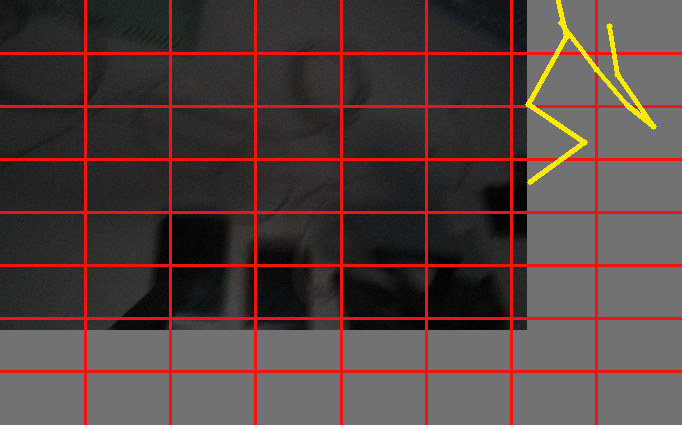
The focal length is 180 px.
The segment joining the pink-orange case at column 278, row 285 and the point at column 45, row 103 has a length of 30.1 cm.
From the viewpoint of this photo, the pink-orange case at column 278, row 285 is 20.1 cm away.
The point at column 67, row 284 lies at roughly 16.9 cm from the camera.
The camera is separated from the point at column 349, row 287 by 8.4 cm.
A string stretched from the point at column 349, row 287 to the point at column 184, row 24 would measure 25.0 cm.
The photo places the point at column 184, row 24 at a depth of 19.1 cm.
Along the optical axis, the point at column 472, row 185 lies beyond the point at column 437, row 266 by 12.5 cm.
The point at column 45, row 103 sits 18.9 cm from the camera.
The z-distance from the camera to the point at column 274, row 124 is 24.1 cm.
